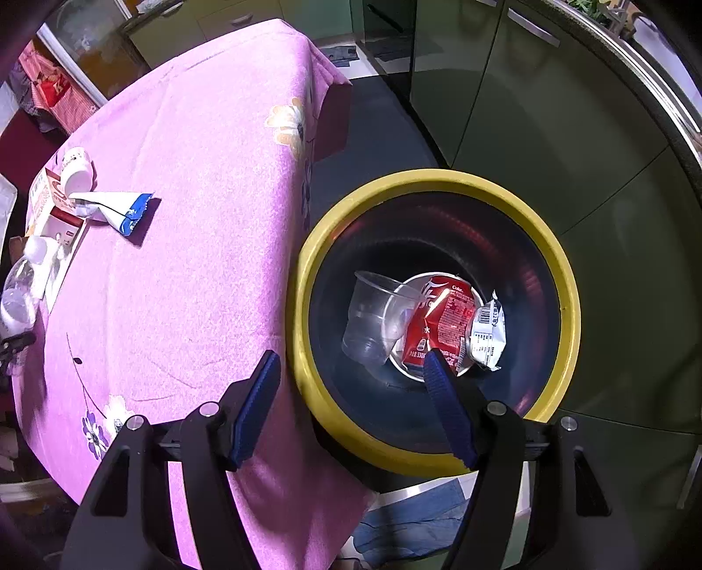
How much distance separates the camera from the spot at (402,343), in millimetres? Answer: about 301 millimetres
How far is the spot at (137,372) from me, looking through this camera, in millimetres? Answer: about 134 millimetres
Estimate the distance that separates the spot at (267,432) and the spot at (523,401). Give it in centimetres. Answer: about 20 centimetres
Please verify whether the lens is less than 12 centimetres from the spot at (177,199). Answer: no
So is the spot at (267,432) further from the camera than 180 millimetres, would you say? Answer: no
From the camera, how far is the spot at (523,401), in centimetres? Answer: about 18 centimetres
